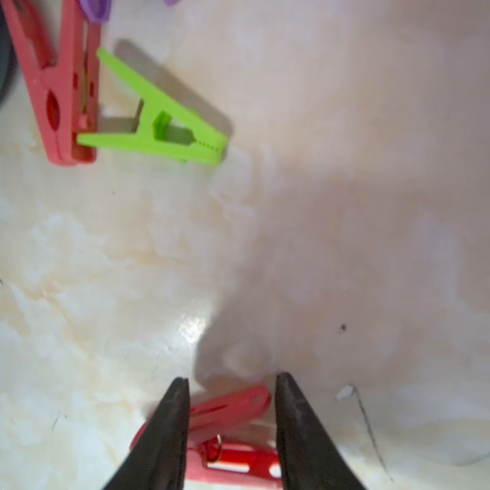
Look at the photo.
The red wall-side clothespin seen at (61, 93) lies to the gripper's left.
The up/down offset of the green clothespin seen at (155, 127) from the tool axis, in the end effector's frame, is 7.9 centimetres up.
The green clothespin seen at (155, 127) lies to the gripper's left.
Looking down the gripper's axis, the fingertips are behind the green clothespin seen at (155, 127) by 3.1 centimetres.
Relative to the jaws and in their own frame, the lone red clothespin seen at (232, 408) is 0.1 centimetres left, 0.5 centimetres down and 0.0 centimetres back.
